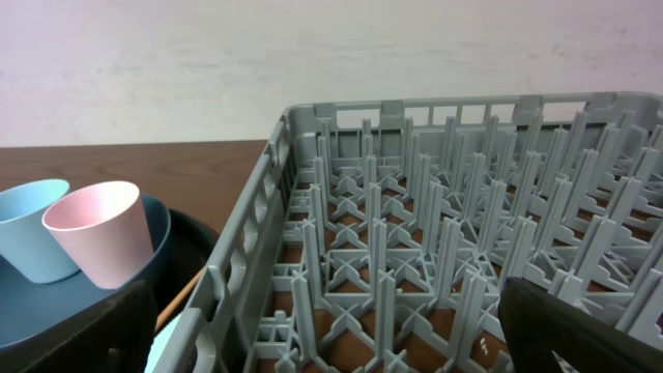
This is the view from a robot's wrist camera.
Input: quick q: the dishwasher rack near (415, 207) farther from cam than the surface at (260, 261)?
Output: yes
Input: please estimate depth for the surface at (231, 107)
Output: Maybe 60.3 centimeters.
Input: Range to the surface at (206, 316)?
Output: Estimated at 19.3 centimeters.
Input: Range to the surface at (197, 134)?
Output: Roughly 63.6 centimeters from the viewpoint.
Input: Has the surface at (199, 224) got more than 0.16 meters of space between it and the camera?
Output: yes
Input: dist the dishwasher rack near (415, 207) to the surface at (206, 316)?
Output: The distance is about 25.0 centimeters.
